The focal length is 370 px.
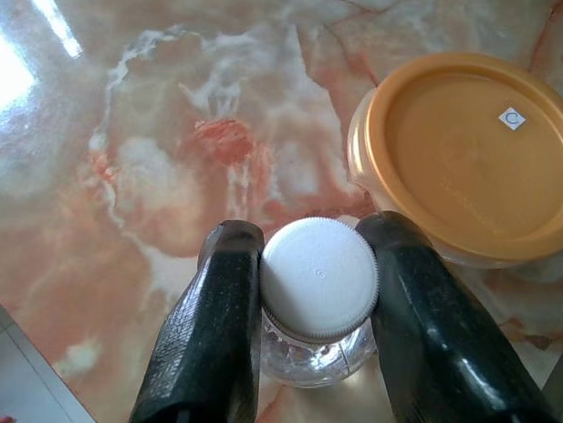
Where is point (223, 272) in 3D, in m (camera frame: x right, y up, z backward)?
(-0.011, -0.012, -0.072)

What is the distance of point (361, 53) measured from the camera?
294mm

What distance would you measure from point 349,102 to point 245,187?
104 mm

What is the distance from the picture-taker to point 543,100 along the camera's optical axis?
8.31 inches

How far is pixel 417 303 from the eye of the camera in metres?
0.065

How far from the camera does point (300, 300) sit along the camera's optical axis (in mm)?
77

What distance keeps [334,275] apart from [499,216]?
0.496 feet

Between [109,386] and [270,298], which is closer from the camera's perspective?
[270,298]

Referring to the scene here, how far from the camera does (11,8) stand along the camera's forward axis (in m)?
0.290

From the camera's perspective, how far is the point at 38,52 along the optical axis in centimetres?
27.5

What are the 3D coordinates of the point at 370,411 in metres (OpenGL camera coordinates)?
(0.048, -0.109, -0.198)

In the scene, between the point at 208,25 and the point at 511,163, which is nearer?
the point at 511,163

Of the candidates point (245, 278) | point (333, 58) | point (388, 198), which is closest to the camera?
point (245, 278)

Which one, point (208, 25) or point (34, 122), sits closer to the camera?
point (34, 122)

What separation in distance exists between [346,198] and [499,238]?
0.311 ft

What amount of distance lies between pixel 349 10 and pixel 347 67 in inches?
2.48

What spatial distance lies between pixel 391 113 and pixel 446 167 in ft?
0.140

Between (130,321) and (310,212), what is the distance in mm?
125

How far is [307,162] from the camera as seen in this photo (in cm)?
25.3

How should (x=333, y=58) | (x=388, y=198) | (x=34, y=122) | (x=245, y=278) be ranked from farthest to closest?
(x=333, y=58)
(x=34, y=122)
(x=388, y=198)
(x=245, y=278)

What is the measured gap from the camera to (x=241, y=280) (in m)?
0.071

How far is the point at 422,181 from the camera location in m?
0.193

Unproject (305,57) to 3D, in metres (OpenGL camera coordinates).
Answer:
(0.019, 0.121, -0.288)
